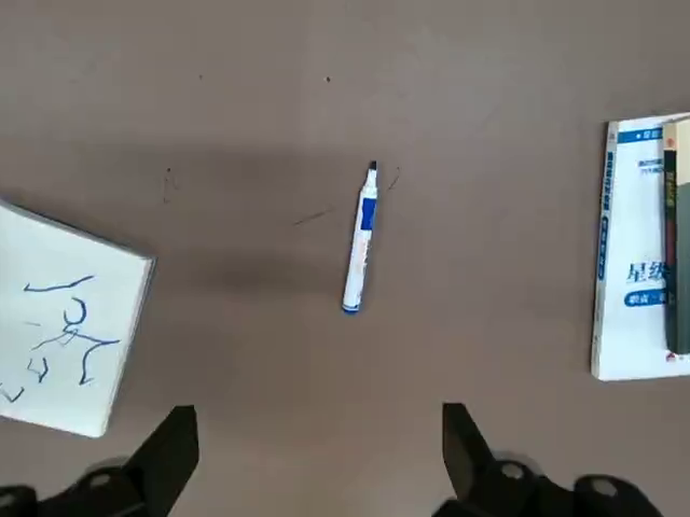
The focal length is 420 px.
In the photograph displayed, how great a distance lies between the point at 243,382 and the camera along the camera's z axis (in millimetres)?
417

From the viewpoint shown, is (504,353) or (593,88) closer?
(593,88)

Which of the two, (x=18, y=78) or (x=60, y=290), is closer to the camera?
(x=18, y=78)

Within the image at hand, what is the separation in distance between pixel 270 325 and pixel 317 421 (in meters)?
0.116

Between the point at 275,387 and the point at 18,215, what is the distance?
27.7 centimetres

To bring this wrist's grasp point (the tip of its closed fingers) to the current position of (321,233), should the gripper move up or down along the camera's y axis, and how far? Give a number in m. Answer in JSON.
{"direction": "up", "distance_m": 0.079}

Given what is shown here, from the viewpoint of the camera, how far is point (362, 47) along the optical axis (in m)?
0.328

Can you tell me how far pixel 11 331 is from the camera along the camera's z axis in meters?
0.392

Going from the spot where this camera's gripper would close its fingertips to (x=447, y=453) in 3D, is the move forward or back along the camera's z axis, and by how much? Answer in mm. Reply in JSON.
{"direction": "back", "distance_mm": 26}

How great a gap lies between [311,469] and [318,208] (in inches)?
11.08

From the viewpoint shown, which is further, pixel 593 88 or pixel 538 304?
pixel 538 304

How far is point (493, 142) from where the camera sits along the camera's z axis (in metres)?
0.347

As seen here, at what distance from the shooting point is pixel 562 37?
0.323 meters

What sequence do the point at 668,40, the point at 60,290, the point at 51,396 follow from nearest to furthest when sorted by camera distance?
1. the point at 668,40
2. the point at 60,290
3. the point at 51,396

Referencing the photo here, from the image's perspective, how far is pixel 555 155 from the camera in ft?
1.145

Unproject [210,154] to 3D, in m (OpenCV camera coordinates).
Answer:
(-0.115, -0.090, 0.353)

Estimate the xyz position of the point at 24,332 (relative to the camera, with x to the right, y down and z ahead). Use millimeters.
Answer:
(-306, 68, 393)

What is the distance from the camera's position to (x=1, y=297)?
383 millimetres

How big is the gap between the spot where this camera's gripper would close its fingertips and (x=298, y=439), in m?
0.312

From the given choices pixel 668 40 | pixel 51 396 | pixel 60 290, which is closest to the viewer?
pixel 668 40

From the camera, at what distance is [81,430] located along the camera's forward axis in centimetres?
42.9

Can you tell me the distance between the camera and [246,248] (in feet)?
1.236

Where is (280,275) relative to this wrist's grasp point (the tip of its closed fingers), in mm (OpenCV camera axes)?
(-52, -41, 228)

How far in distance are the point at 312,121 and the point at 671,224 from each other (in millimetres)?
309

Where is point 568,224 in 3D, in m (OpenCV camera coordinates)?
(0.196, -0.032, 0.365)

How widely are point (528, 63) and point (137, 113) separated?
1.052ft

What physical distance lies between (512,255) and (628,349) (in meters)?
0.145
